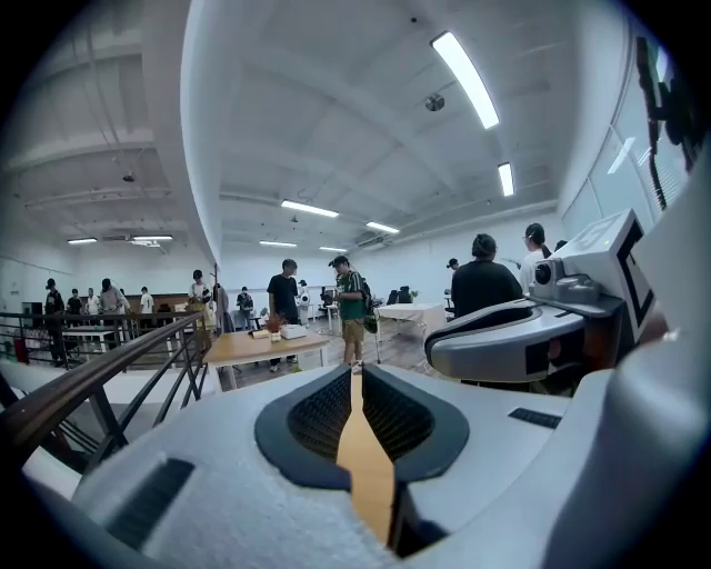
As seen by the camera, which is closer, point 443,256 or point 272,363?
point 272,363

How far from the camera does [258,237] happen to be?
527.5 centimetres

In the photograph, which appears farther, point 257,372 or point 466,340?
point 257,372

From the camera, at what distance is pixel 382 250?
670.4cm

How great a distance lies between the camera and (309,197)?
3889mm

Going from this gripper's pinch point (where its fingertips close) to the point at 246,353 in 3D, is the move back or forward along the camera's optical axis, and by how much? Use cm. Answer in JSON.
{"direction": "forward", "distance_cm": 96.5}

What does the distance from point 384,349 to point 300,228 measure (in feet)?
15.38

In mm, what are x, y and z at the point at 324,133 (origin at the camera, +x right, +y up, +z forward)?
(-513, 2405, 2156)

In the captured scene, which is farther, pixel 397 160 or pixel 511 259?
pixel 511 259

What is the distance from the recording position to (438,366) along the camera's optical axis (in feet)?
0.29

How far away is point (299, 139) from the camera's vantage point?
2171 mm

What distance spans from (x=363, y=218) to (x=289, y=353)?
5.00 m

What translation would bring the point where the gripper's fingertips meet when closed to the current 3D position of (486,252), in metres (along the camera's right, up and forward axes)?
(1.032, 0.294, 1.035)

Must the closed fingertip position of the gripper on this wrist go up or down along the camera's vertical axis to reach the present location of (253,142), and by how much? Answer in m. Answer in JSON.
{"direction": "up", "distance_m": 2.324}

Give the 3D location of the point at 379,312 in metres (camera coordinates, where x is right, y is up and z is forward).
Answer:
(0.496, -0.665, 3.617)

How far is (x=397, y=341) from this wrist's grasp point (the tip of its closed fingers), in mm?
3726

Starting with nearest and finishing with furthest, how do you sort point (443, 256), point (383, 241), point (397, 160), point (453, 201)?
point (397, 160)
point (453, 201)
point (443, 256)
point (383, 241)

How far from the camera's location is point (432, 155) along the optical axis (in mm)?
2740

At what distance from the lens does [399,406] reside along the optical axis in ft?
0.22

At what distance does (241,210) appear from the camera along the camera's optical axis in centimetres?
372.5

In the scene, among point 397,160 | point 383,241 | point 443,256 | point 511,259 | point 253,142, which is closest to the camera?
point 253,142

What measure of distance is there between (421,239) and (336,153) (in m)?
3.98

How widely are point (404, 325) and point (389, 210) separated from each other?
137.26 inches

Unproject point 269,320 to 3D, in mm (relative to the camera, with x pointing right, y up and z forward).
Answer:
(-786, -343, 1390)

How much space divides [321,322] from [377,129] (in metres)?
5.67

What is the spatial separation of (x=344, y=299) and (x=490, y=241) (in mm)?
1636

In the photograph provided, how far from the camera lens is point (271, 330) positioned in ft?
4.57
